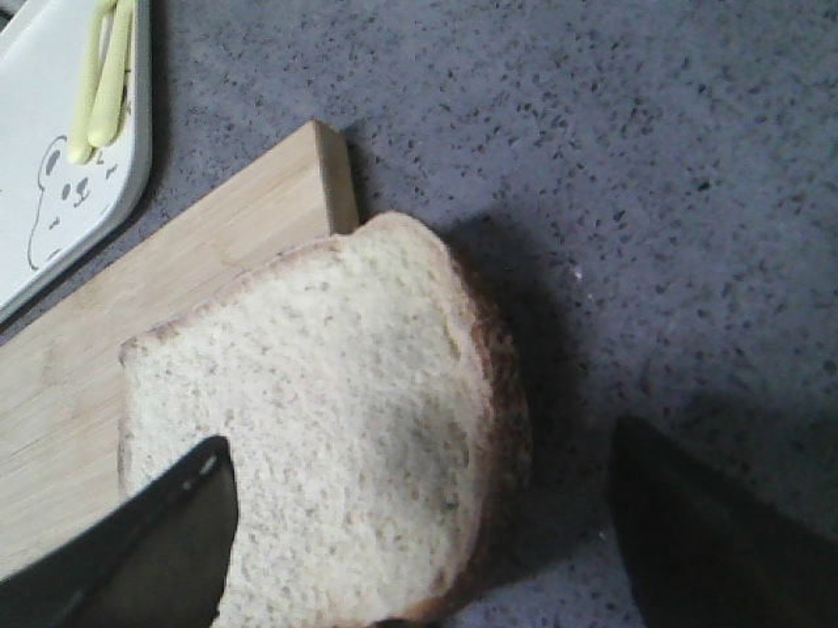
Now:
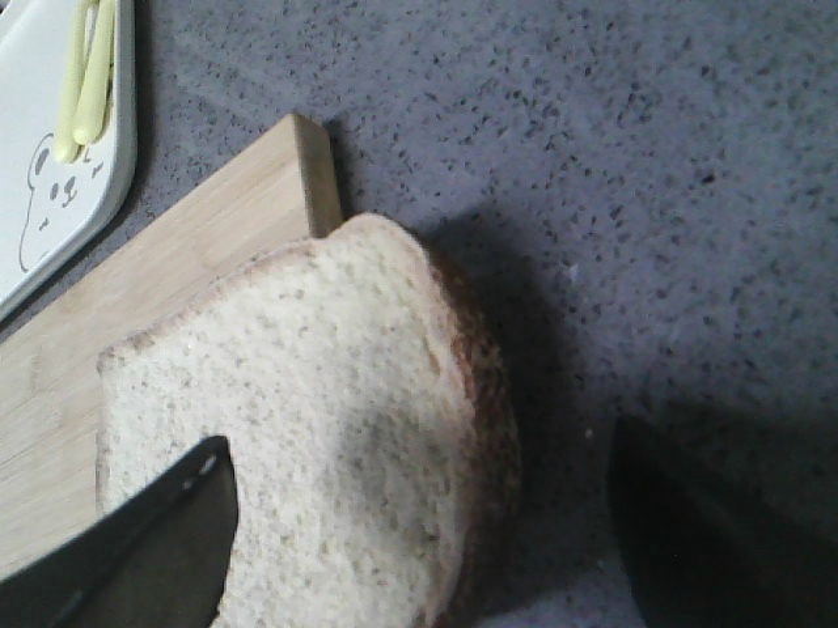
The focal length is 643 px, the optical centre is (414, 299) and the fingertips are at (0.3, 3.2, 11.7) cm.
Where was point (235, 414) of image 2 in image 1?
[260, 398]
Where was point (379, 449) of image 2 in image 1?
[401, 427]
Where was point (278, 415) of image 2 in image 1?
[303, 398]
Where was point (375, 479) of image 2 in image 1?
[397, 454]
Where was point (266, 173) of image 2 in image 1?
[286, 176]
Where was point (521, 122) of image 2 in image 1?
[532, 132]
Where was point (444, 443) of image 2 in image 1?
[464, 420]
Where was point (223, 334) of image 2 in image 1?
[248, 324]
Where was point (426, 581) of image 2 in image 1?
[446, 544]
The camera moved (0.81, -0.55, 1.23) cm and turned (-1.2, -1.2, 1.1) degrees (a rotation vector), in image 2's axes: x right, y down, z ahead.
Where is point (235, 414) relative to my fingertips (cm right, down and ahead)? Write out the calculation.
Same point in image 1: (260, 398)
Lens distortion: small
Corrected for the turn = (260, 398) rotated by (1.2, 1.2, -1.1) degrees = (276, 387)
Disparity in x = 276 - 235 = 41 px
Pixels from centre = 276 - 414 = -138 px
Depth = (focal length * move right - pixels from centre * move ahead) / disparity = (643 * 0.81 - (-138) * 1.23) / 41 = (520.83 - (-169.74)) / 41 = 690.57 / 41 = 16.8 cm
Right of the camera = (x - centre x) * depth / focal length = (235 - 414) * 16.8 / 643 = -4.7 cm
Down from the camera = (y - centre y) * depth / focal length = (414 - 299) * 16.8 / 643 = 3.0 cm
From the fingertips = (right, down, depth) - fingertips = (-4.7, 3.0, 16.8) - (0.3, 3.2, 11.7) = (-5.0, -0.2, 5.1) cm
Between the fingers? no
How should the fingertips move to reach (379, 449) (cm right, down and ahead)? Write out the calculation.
Same point in image 1: (401, 427)
Lens distortion: small
Corrected for the turn = (401, 427) rotated by (1.2, 1.2, -1.1) degrees = (417, 413)
Disparity in x = 417 - 379 = 38 px
Pixels from centre = 417 - 414 = 3 px
Depth = (focal length * move right - pixels from centre * move ahead) / disparity = (643 * 0.81 - 3 * 1.23) / 38 = (520.83 - 3.69) / 38 = 517.14 / 38 = 13.6 cm
Right of the camera = (x - centre x) * depth / focal length = (379 - 414) * 13.6 / 643 = -0.7 cm
Down from the camera = (y - centre y) * depth / focal length = (449 - 299) * 13.6 / 643 = 3.2 cm
From the fingertips = (right, down, depth) - fingertips = (-0.7, 3.2, 13.6) - (0.3, 3.2, 11.7) = (-1.0, 0.0, 1.9) cm
Between the fingers? no
